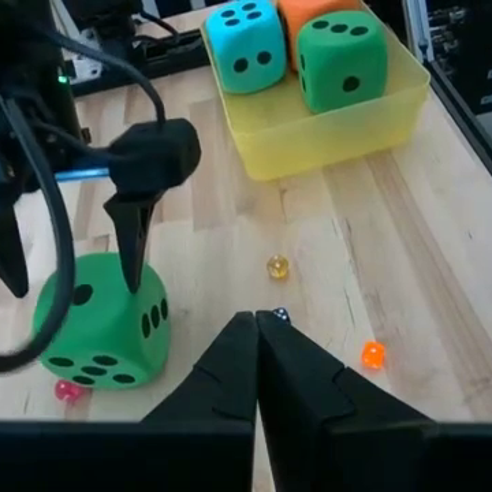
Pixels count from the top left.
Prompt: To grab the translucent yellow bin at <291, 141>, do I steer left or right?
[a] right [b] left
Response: [a]

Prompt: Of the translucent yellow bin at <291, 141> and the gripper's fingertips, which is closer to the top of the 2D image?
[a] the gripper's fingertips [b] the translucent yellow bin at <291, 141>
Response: [b]

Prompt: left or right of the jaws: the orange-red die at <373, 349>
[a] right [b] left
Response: [a]

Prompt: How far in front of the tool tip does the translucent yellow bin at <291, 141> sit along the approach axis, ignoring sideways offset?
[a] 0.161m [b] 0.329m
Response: [b]

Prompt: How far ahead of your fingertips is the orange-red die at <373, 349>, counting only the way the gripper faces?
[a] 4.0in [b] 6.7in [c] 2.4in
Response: [b]

